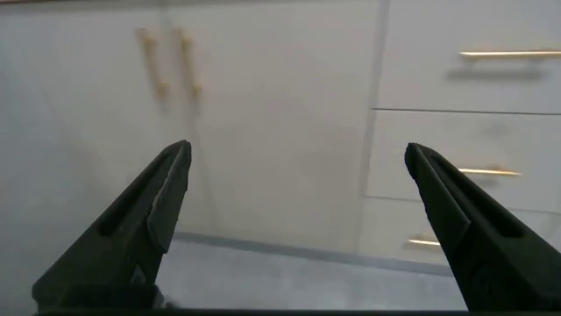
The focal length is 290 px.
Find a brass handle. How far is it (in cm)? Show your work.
Location: (149, 43)
Edges: (143, 28), (165, 97)
Span in pixels = sqrt((165 - 143)^2 + (97 - 28)^2) = 72 px
True span: about 13.7 cm
Depth = focal length * true span / span in pixels = 290 * 13.7 / 72 = 55.2 cm
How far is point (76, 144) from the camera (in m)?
0.749
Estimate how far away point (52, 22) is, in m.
0.569
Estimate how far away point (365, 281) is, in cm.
77.2
